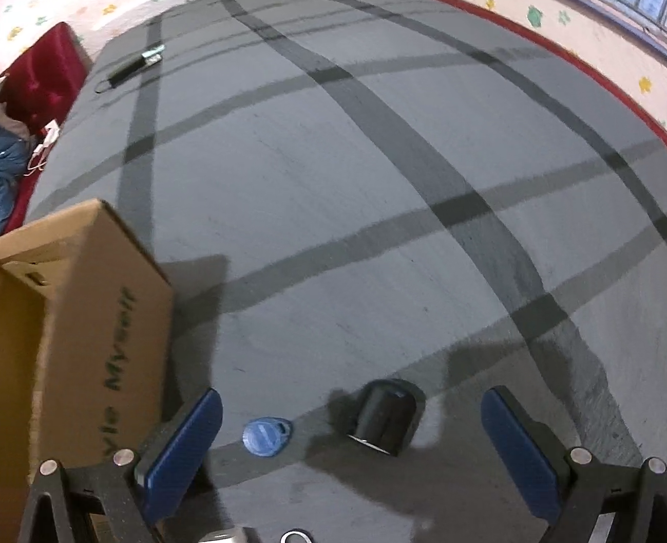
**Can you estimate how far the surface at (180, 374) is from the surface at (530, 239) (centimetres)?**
30.9 cm

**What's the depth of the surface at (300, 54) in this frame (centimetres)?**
47.5 cm

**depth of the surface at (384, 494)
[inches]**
6.3 in

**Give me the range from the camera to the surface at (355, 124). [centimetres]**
33.7 cm

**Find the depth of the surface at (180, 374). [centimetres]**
20.5 cm

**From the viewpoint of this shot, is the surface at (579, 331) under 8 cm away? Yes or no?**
No

